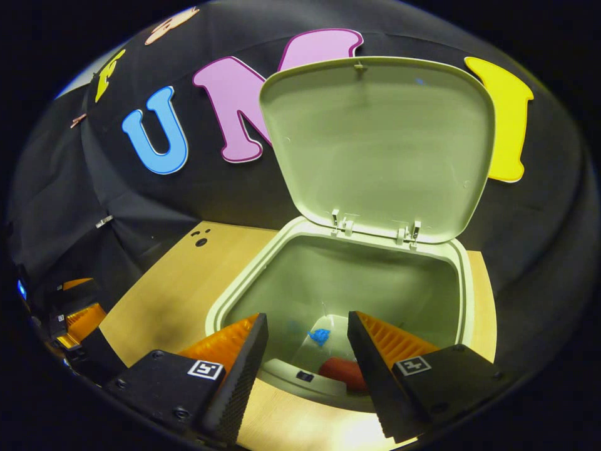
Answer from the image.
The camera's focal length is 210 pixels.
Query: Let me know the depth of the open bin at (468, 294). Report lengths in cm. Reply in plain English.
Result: The depth at the open bin at (468, 294) is 10.2cm.
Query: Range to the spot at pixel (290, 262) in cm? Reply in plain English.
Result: In camera coordinates, the spot at pixel (290, 262) has a depth of 24.7cm.
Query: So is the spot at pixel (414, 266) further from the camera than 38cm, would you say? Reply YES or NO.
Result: NO
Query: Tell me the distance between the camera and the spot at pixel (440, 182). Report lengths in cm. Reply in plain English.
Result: The spot at pixel (440, 182) lies at roughly 13.1cm from the camera.
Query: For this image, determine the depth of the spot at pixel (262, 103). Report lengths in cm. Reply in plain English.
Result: The distance from the camera to the spot at pixel (262, 103) is 14.6cm.
